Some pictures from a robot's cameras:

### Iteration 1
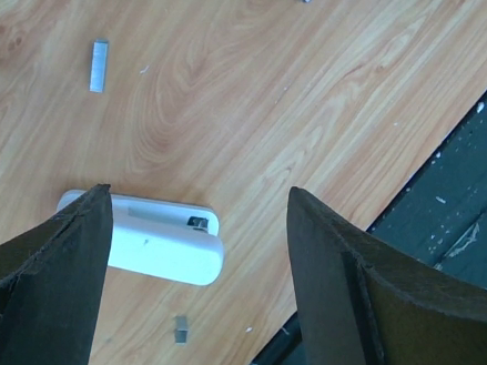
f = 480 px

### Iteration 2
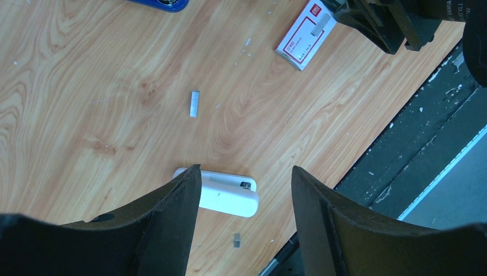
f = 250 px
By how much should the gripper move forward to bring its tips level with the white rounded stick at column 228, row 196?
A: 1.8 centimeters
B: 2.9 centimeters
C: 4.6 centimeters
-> C
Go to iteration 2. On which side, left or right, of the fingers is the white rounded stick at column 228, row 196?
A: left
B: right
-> A
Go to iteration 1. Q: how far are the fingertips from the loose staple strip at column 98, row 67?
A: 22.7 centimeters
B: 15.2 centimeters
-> B
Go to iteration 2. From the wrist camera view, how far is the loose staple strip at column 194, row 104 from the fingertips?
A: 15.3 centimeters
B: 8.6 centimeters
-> A
